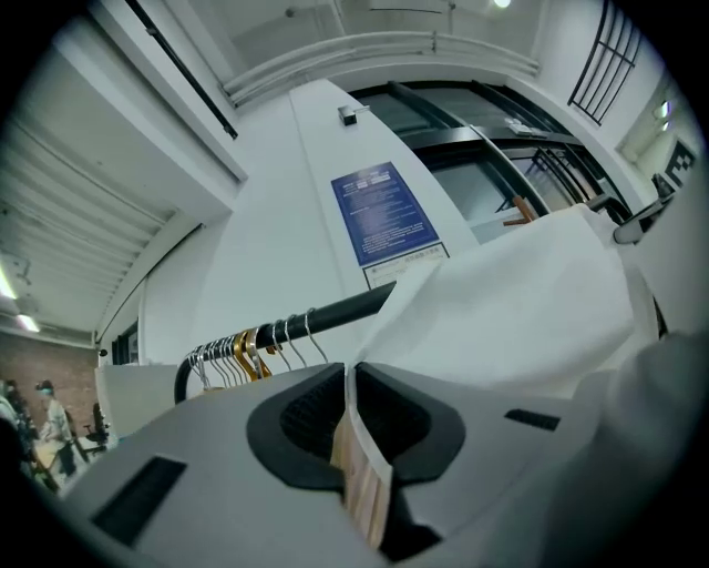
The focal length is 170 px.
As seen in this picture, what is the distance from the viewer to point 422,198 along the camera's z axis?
1.995ft

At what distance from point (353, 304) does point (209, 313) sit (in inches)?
35.40

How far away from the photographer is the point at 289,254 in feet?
2.169

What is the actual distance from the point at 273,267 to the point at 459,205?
49.13 inches

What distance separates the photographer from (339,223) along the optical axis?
64.5 cm

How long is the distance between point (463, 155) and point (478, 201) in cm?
48.2

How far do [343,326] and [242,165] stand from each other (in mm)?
1200

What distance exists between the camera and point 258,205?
0.797m

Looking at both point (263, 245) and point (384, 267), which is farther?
point (263, 245)

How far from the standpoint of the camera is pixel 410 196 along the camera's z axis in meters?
0.618

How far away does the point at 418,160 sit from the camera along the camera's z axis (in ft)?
2.210

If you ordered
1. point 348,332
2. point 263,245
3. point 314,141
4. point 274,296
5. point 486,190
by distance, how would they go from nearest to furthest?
1. point 348,332
2. point 274,296
3. point 263,245
4. point 314,141
5. point 486,190

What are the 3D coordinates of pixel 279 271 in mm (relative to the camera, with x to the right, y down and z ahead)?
(-296, -42, 651)

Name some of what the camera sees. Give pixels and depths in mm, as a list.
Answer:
- rail (331, 313): 165 mm

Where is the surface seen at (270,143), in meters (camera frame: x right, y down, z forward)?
(-0.619, -1.050, 0.989)

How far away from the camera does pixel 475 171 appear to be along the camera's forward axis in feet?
3.562

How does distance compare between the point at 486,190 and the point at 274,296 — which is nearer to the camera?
the point at 274,296

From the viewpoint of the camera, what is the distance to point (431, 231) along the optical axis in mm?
565
